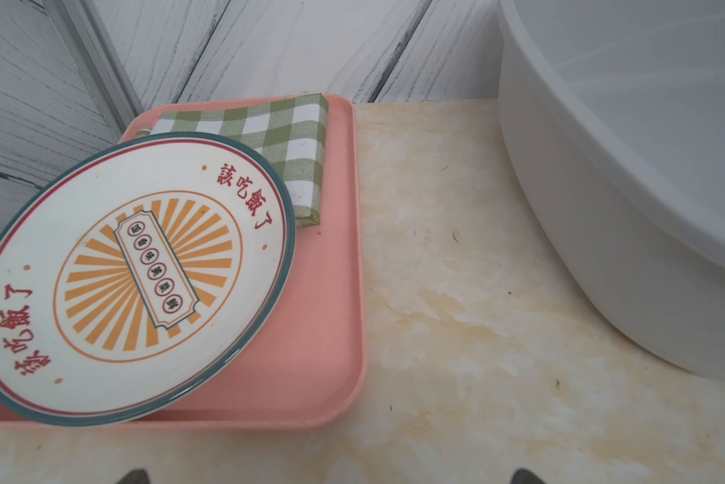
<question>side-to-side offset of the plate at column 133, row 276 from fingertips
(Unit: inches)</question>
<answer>4.7 in left</answer>
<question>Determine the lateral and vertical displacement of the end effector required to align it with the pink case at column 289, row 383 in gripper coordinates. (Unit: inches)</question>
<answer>0.6 in left, 1.9 in down</answer>
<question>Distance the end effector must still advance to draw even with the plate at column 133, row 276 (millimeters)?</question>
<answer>145 mm</answer>
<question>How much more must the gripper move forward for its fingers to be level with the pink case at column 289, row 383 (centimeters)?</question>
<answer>8.5 cm</answer>
